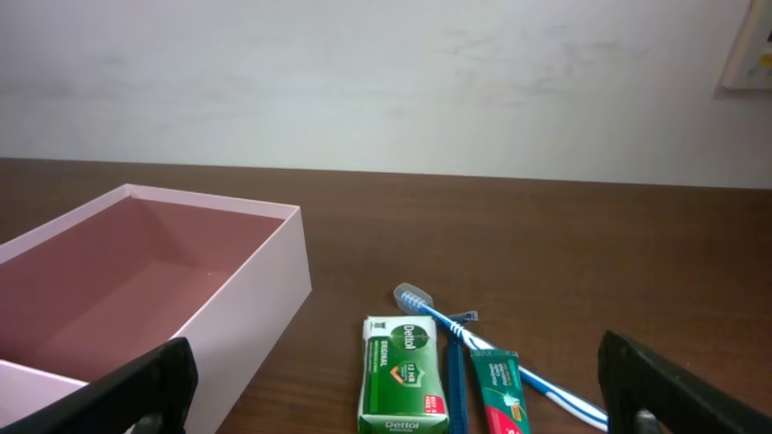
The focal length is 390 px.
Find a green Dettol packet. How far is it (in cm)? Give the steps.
Location: (403, 408)
Edges: (363, 374), (438, 374)
Size in pixels = 438 - 363 = 75 px
True size: about 4.9 cm
Distance = focal length * true size / size in pixels = 390 * 4.9 / 75 = 25.5 cm
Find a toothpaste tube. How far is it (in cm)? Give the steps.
Location: (495, 362)
Edges: (481, 395), (521, 388)
Size in pixels = sqrt((521 - 481)^2 + (395 - 388)^2) = 41 px
True size: about 2.7 cm
Distance = focal length * true size / size in pixels = 390 * 2.7 / 41 = 25.7 cm
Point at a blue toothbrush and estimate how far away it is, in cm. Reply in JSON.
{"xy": [414, 300], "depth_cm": 33.4}
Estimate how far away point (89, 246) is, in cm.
34.8
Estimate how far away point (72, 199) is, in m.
0.57
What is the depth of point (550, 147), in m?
0.58
